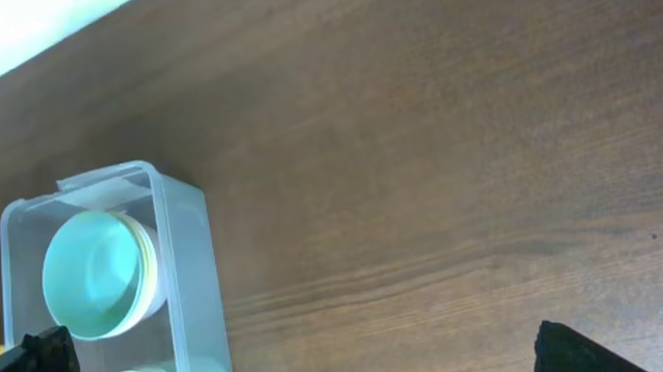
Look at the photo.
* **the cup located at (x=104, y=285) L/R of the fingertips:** left
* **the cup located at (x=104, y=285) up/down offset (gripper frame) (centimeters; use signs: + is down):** 22.1
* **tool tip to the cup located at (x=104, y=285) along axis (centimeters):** 31.4
